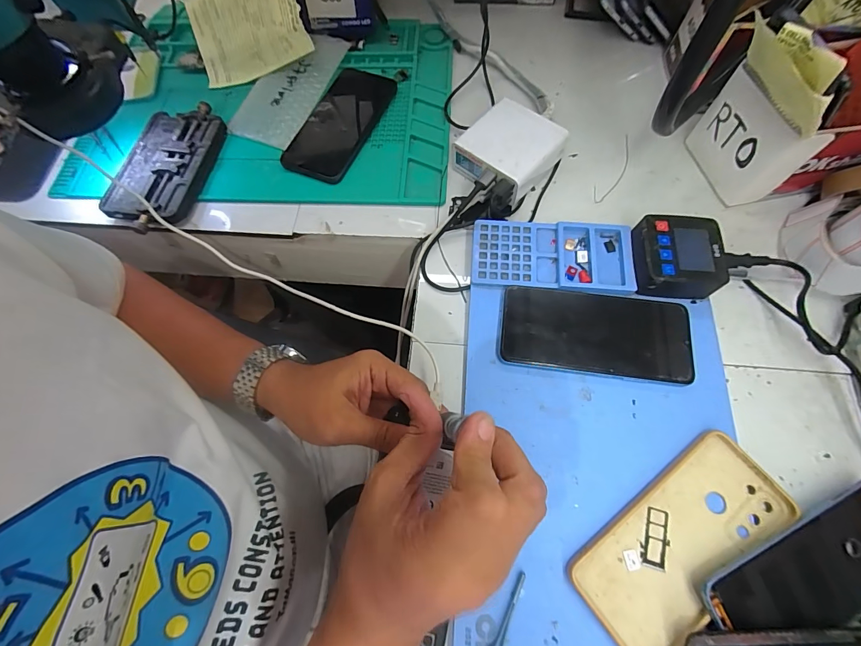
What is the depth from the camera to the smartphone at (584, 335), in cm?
34.1
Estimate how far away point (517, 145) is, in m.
0.387
